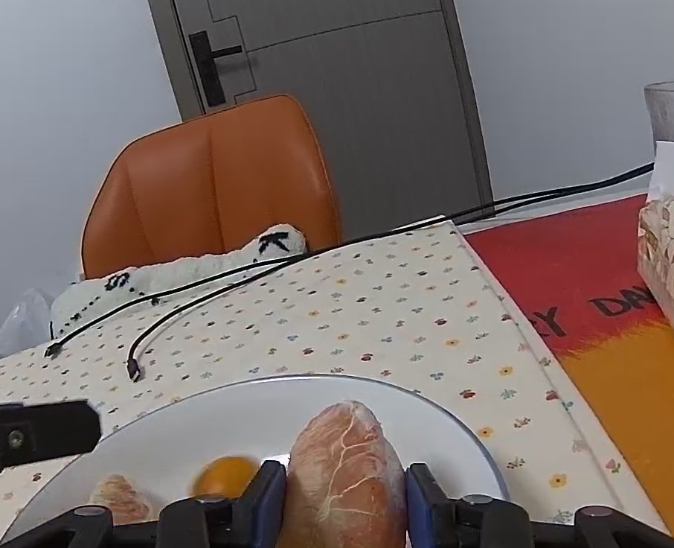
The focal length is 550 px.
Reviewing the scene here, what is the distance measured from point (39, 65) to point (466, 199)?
4.752 feet

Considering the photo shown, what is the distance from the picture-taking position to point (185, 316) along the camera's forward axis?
0.479m

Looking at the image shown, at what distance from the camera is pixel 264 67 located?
158.0 centimetres

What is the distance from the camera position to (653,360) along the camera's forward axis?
0.258 metres

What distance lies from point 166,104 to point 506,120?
994 mm

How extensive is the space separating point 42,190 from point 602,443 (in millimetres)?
1796

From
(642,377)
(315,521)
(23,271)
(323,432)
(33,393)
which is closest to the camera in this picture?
(315,521)

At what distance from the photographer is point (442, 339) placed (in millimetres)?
330

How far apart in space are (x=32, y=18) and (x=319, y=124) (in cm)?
99.5

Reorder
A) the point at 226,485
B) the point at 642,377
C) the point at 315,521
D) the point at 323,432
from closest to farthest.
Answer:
the point at 315,521
the point at 323,432
the point at 226,485
the point at 642,377

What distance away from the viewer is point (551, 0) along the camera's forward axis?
3.331ft

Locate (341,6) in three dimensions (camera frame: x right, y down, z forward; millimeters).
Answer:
(11, -811, 1543)

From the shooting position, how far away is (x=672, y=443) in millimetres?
202

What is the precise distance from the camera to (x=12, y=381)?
45.7cm

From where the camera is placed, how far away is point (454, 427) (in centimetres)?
19.3

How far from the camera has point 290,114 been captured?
813 mm

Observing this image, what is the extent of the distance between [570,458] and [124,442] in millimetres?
203

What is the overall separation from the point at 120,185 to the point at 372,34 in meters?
1.004

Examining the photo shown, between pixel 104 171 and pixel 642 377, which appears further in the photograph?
pixel 104 171

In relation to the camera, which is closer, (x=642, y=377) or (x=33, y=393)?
(x=642, y=377)

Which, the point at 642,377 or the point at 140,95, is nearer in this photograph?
the point at 642,377

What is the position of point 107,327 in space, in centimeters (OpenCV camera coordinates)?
(-22.7, 4.8, 51.7)

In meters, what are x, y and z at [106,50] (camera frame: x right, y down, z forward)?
(-0.700, -0.701, 1.505)
